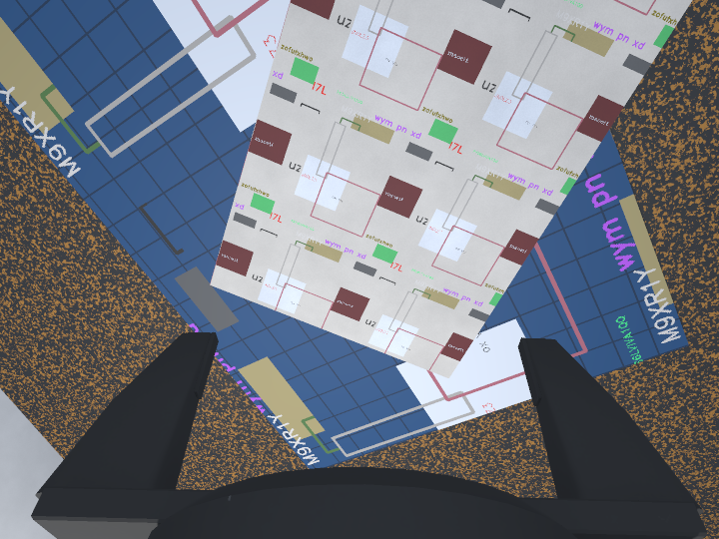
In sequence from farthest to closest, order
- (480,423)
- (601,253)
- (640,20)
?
(480,423) > (601,253) > (640,20)

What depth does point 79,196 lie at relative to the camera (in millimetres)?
362

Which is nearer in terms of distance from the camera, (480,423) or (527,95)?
(527,95)

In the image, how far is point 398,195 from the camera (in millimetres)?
333

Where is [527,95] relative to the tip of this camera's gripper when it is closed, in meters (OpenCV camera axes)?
(0.101, -0.126, 0.165)

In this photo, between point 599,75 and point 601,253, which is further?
point 601,253

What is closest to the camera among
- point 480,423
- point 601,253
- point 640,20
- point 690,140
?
point 640,20

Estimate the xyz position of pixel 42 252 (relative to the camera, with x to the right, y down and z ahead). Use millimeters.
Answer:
(-256, -14, 388)

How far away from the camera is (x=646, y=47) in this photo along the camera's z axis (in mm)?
278

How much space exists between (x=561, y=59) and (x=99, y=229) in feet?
1.14

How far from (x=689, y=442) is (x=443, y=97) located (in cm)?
35.6

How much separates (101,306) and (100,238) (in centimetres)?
6.6

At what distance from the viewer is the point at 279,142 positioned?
32.6cm

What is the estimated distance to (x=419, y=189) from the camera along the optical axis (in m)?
0.33

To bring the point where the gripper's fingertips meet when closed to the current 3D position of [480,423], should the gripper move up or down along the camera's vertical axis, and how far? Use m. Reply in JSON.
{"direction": "down", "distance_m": 0.116}

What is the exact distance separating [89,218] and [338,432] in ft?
0.91

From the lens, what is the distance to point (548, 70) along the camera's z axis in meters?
0.29

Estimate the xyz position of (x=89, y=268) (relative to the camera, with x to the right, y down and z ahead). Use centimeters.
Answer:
(-21.9, -0.1, 39.1)

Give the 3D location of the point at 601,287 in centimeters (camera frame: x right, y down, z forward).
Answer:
(17.6, 1.3, 34.9)

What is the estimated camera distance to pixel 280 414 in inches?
17.34

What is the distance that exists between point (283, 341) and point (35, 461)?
37.2 centimetres

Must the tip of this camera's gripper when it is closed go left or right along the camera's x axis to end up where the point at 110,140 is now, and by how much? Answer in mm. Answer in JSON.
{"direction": "left", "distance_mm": 177}

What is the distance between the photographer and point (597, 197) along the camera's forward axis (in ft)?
1.05

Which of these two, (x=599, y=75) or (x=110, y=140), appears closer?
(x=599, y=75)

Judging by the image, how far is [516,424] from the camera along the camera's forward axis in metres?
0.42

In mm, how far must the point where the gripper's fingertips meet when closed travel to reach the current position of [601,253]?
267

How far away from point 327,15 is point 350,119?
6.1cm
